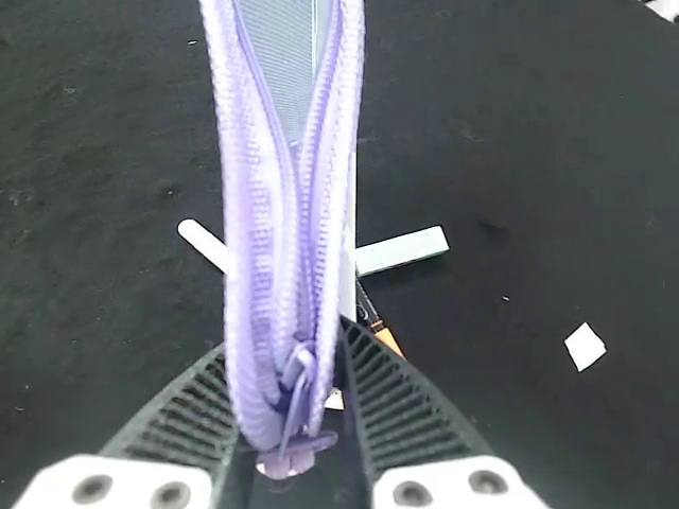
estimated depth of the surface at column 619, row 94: 34.4 centimeters
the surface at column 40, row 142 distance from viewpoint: 30.0 centimeters
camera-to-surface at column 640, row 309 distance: 31.4 centimeters
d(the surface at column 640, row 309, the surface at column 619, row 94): 15.2 centimeters
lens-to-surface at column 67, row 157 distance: 29.9 centimeters
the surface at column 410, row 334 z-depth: 29.6 centimeters
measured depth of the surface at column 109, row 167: 30.0 centimeters
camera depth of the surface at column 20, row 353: 27.5 centimeters
